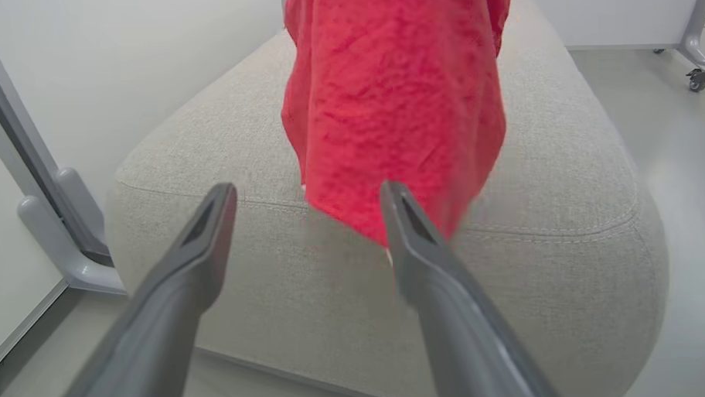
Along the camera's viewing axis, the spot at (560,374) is 30.9 cm out.
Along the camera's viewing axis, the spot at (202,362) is 58.3 cm out.
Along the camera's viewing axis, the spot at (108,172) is 70.2 cm out.
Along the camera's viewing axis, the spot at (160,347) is 6.3 cm out.
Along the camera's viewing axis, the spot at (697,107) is 108.8 cm out.
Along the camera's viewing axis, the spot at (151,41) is 76.5 cm out.
